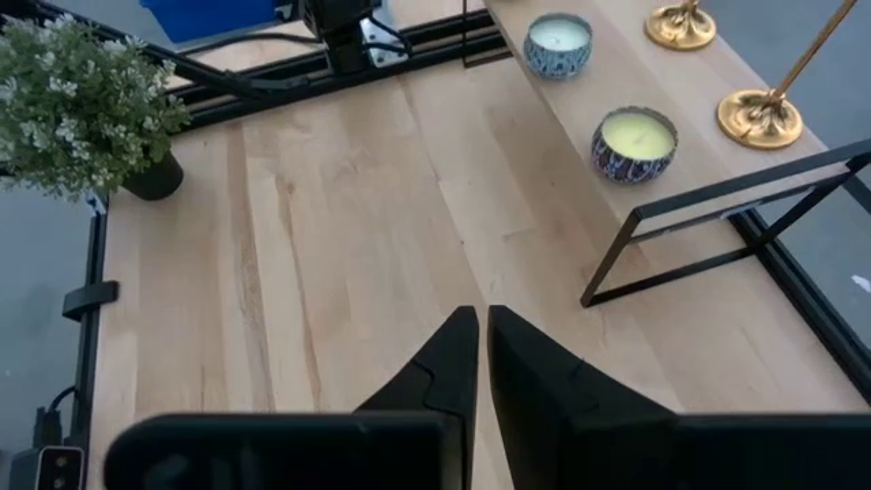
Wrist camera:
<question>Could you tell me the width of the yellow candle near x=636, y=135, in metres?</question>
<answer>The yellow candle near x=636, y=135: about 0.055 metres.</answer>
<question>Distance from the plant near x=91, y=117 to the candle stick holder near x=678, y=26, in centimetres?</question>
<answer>58.8 centimetres or so.</answer>
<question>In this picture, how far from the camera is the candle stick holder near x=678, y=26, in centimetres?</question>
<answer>Depth: 43.3 centimetres.</answer>
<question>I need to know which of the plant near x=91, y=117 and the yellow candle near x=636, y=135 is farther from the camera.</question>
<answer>The farther one is the plant.</answer>
